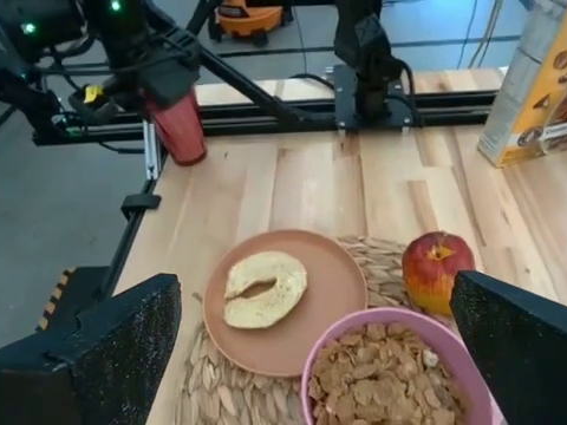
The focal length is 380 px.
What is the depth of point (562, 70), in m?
0.460
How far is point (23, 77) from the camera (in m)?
0.607
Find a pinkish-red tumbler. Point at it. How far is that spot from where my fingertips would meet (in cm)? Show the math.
Where the fingertips would meet: pixel (321, 280), depth ≈ 10.9 cm
Pinkish-red tumbler: pixel (181, 128), depth ≈ 59.7 cm
Forward = object depth − fingertip depth = 59.7 − 10.9 = 48.8 cm
Right of the fingertips ≈ -17.4 cm
Down from the fingertips ≈ -15.6 cm
Distance = √(forward² + right² + down²) = √(48.8² + (-17.4)² + (-15.6)²) = 54.1 cm
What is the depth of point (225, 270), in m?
0.464
